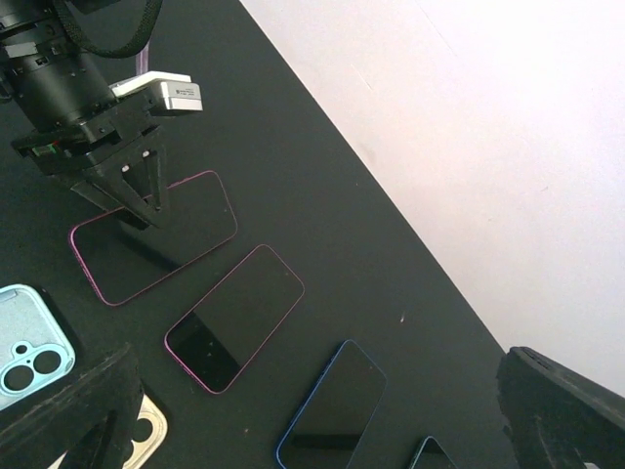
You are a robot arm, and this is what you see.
how far between the blue phone seen at (332,405) and the teal phone seen at (430,454)
Report lengths in mm.
Answer: 143
Guess how far pixel (440,40) is from the lens. Report lengths in mm.
Answer: 443
Could you estimate how far the blue phone seen at (332,405) is from the camera in mm?
Answer: 380
